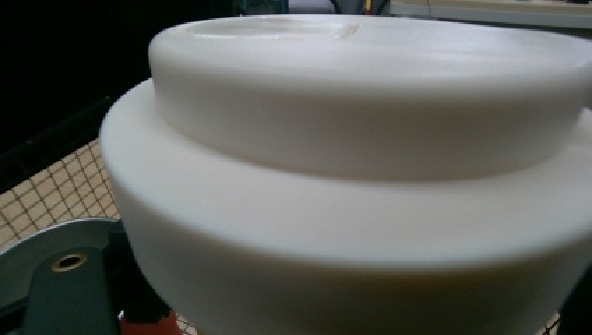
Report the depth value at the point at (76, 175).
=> Relative to the camera, the point at (76, 175) sits at a depth of 45.9 centimetres.
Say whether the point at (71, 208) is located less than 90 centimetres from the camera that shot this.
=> Yes.
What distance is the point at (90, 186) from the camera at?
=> Along the camera's viewing axis, the point at (90, 186) is 43.8 centimetres out.
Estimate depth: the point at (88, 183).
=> The distance between the lens and the point at (88, 183) is 44.3 centimetres.
